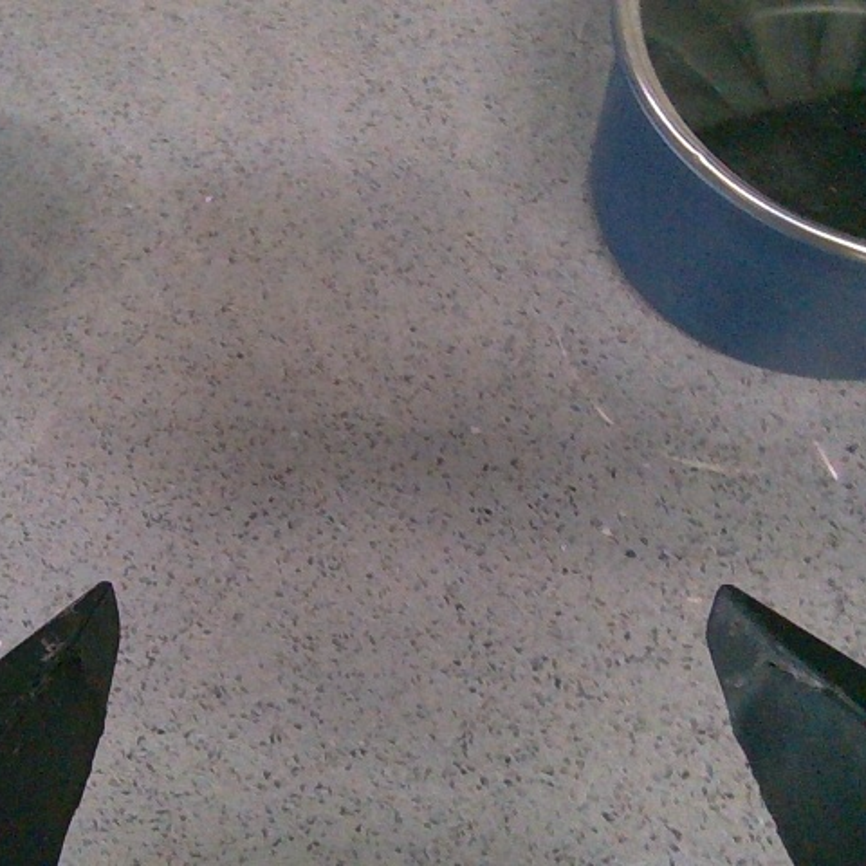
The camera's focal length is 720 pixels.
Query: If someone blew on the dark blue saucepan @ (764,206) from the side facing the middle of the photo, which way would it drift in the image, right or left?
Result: right
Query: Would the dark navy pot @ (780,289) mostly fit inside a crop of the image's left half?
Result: no
